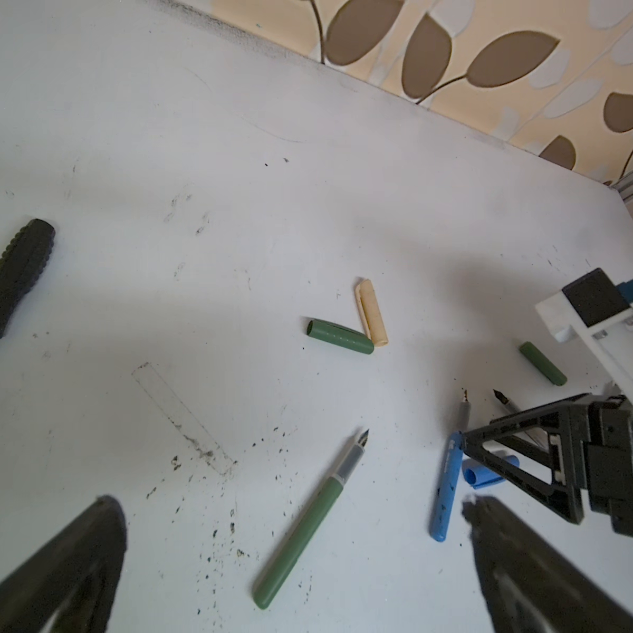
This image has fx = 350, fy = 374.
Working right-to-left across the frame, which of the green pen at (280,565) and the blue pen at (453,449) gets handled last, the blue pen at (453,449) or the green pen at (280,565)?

the green pen

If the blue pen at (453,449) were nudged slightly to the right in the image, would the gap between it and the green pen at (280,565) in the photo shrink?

no

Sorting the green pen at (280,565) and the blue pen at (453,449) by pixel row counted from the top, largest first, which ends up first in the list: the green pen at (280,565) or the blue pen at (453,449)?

the green pen

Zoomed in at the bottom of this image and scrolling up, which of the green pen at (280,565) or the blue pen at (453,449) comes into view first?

the green pen

